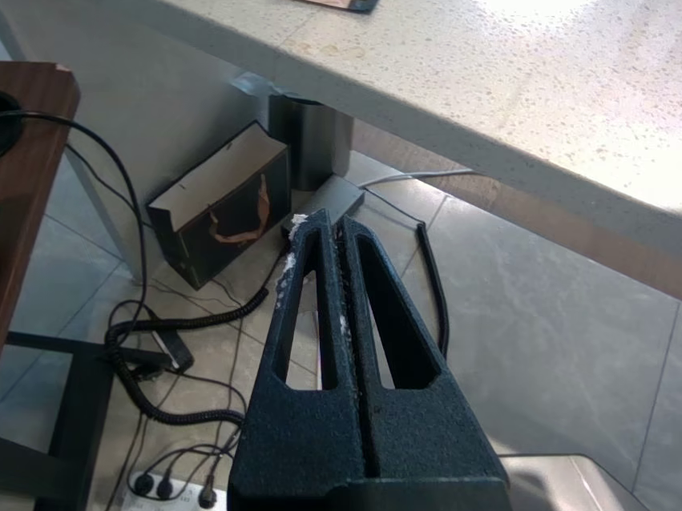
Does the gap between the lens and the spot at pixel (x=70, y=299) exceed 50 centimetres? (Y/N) Y
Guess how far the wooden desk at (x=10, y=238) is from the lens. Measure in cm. 36.9
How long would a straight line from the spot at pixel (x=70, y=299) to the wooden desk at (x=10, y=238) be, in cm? 90.4
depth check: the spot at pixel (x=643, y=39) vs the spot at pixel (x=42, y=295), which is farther spot at pixel (x=42, y=295)
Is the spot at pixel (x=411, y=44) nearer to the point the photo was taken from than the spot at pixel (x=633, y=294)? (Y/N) Y
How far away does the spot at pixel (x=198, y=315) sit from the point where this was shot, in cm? 119.3
